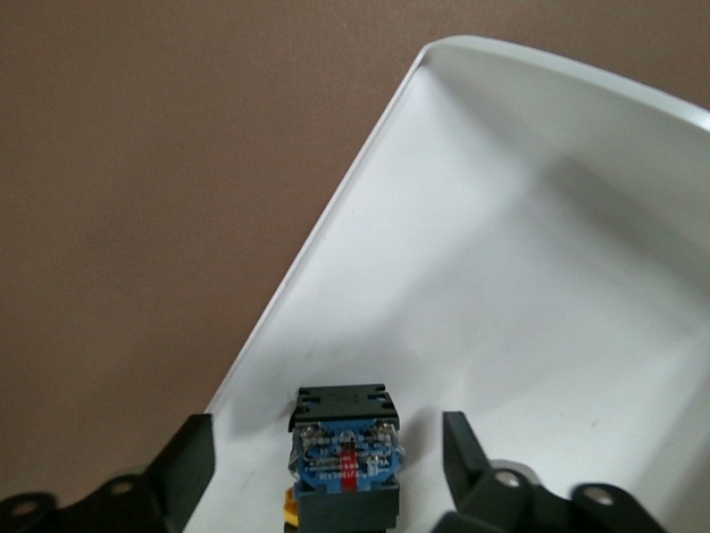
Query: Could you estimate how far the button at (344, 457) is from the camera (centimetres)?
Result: About 14.4 cm.
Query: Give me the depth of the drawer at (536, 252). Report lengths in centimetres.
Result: About 17.1 cm.
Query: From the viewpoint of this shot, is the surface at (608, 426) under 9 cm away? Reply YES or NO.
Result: NO.
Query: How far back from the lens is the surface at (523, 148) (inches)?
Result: About 6.4 in.
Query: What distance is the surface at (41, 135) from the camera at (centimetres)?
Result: About 21.8 cm.
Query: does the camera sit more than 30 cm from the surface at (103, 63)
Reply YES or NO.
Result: NO.
